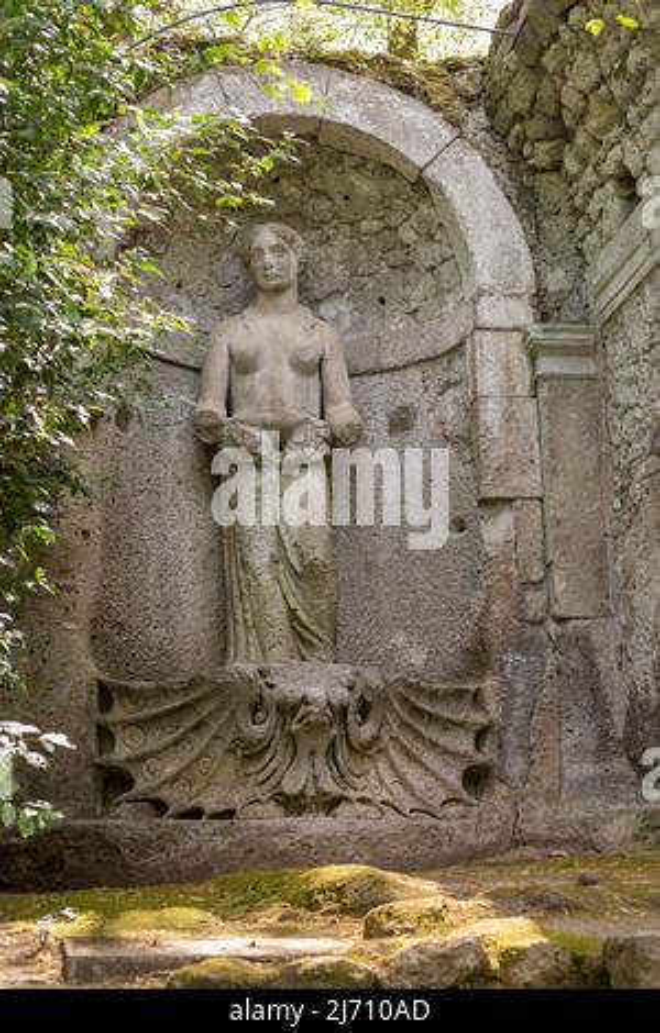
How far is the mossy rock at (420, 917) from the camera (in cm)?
387.1
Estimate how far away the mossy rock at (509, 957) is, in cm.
329.3
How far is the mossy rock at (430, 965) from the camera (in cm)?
322.3
